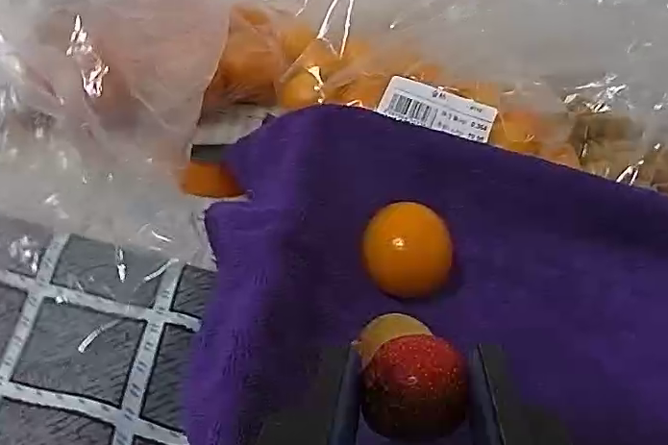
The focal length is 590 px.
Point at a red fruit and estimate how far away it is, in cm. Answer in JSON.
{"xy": [412, 383], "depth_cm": 11.1}
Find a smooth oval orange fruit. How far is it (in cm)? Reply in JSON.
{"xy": [408, 243], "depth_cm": 20.2}
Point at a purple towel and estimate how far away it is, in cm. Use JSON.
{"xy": [648, 317], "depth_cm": 25.1}
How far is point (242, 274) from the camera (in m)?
0.165
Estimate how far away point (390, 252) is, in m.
0.202
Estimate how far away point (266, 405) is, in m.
0.137
